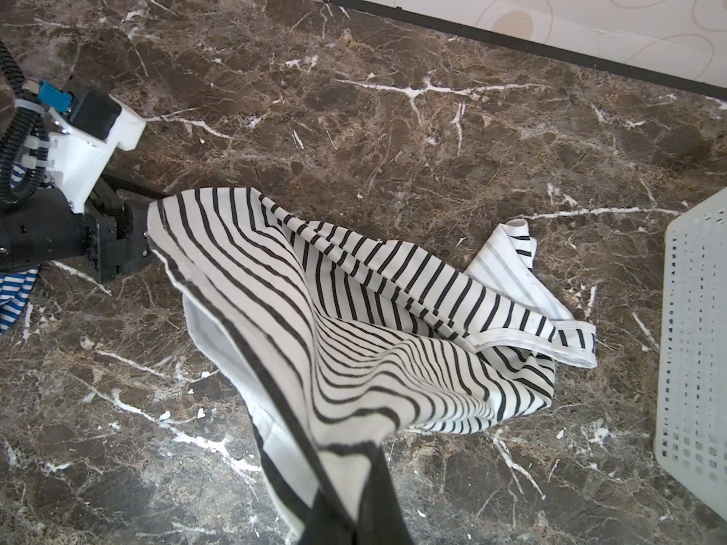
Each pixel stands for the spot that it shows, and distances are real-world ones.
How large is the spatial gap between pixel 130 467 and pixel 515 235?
1.616ft

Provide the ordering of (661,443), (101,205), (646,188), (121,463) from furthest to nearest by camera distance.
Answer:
(646,188) → (661,443) → (121,463) → (101,205)

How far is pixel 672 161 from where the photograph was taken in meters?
0.415

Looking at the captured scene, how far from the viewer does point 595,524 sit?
35.2 centimetres

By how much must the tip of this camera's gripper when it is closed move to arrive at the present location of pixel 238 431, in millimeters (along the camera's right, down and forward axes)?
(-137, 115, 242)

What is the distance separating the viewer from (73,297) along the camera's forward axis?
343 millimetres

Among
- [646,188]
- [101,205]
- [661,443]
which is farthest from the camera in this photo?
[646,188]

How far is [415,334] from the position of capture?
0.342 meters

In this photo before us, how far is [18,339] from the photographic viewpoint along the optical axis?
33.3 centimetres

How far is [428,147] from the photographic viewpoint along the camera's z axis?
0.395 metres

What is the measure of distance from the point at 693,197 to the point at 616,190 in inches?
4.05

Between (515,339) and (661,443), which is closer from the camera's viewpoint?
(515,339)

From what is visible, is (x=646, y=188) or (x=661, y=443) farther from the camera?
(x=646, y=188)

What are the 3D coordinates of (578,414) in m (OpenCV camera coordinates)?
(0.251, 0.156, 0.366)

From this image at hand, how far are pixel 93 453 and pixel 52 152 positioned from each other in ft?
0.958

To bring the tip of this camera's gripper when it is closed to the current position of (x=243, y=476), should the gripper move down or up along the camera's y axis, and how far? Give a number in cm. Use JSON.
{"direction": "down", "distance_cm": 15.9}

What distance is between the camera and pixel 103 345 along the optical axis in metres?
0.339

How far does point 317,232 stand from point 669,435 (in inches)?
17.26

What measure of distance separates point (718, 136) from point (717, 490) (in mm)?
412

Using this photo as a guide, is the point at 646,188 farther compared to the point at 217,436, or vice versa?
the point at 646,188

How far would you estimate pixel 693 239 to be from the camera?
1.156ft

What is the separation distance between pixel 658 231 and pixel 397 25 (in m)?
0.423

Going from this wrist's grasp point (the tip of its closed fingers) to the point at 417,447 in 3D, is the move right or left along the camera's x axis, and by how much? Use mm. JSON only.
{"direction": "right", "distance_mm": 63}

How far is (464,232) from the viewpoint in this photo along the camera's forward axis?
0.385 meters

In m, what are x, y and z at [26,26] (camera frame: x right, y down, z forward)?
(-0.434, -0.294, 0.378)

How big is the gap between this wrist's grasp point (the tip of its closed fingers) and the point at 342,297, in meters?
0.256

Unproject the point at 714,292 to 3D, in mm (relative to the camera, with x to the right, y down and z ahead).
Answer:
(350, 19, 315)
